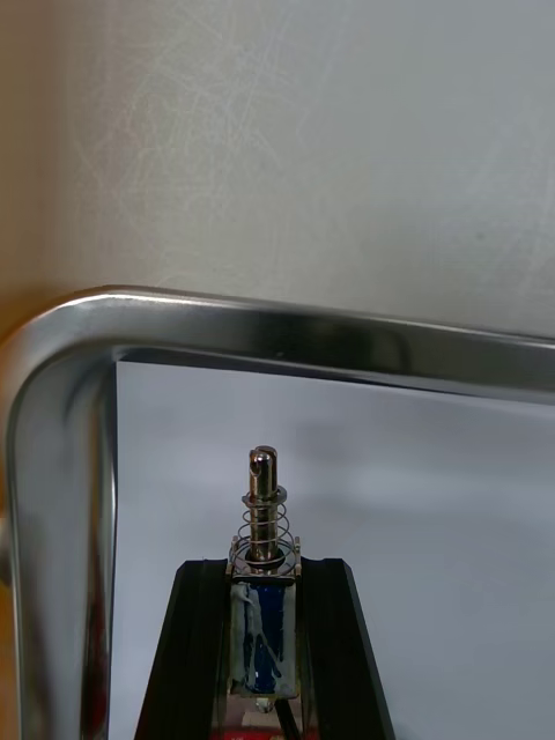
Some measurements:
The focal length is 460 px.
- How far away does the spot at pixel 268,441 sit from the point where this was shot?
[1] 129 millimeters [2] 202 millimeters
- [1] 129 millimeters
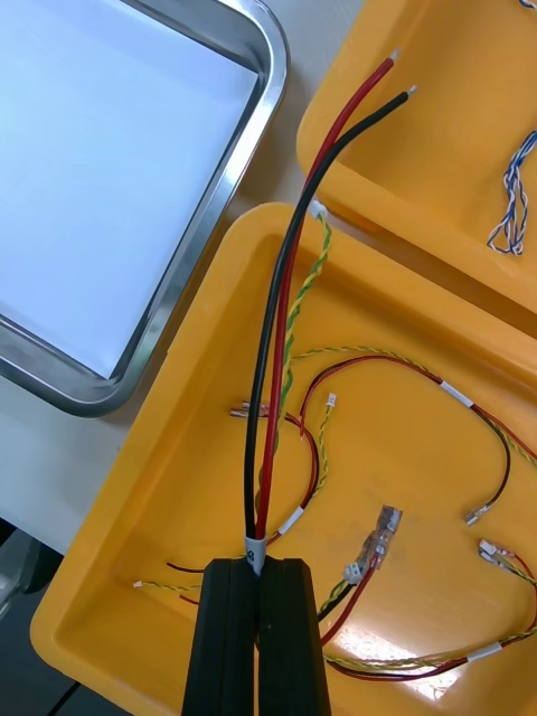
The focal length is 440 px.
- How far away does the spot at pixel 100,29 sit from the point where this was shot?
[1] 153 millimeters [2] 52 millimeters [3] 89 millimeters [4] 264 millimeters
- [4] 264 millimeters
